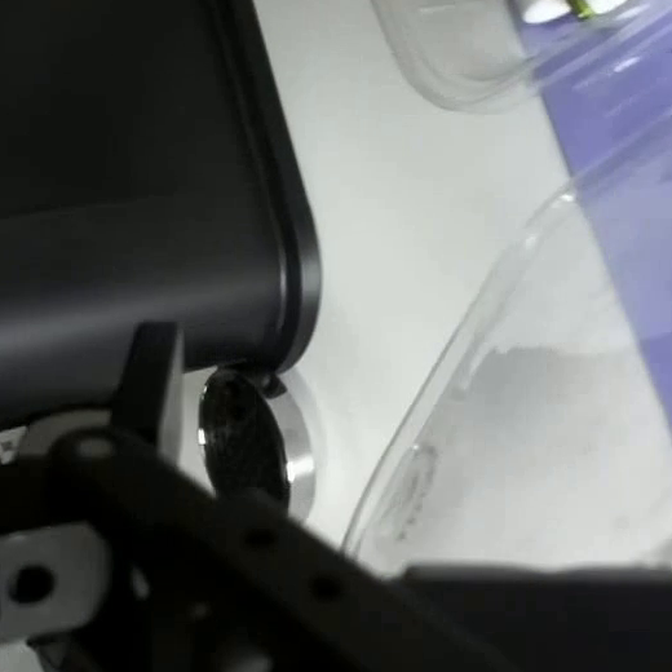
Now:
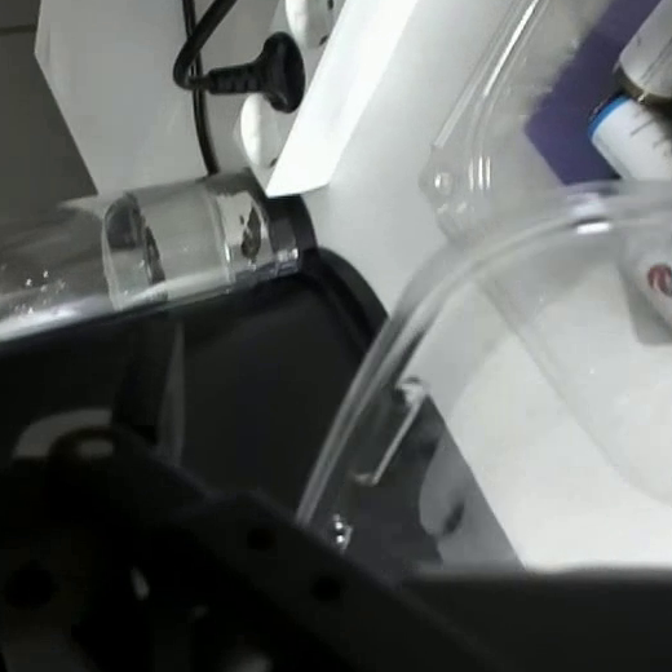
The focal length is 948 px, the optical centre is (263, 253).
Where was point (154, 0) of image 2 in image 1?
out of view
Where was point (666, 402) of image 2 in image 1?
[473, 47]
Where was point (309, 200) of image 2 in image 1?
out of view
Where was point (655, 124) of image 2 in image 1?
out of view
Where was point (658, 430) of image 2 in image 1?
[459, 77]
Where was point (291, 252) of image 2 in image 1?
out of view
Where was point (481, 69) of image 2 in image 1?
out of view
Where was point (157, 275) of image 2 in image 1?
out of view
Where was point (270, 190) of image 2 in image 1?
out of view
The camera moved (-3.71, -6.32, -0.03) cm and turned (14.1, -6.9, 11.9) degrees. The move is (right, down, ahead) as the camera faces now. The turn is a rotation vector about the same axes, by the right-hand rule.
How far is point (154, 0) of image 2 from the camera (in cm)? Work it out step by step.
Match in image 1: out of view, so can't triangulate
Estimated depth ≈ 69.1 cm
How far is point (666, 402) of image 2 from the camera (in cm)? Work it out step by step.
Match in image 1: (473, 47)
Lens distortion: small
With the camera's turn undone = (473, 47) rotated by (-14.1, 6.9, -11.9) degrees = (565, 229)
Disparity in y = 229 − 402 = -173 px
Pixels from centre = 229 − 253 = -24 px
Depth = (focal length × move down − pixels from centre × move ahead) ÷ disparity = (948 × (-6.32) − (-24) × (-0.03)) ÷ (-173) = (-5991.36 − 0.72) ÷ (-173) = -5992.08 ÷ (-173) = 34.6 cm
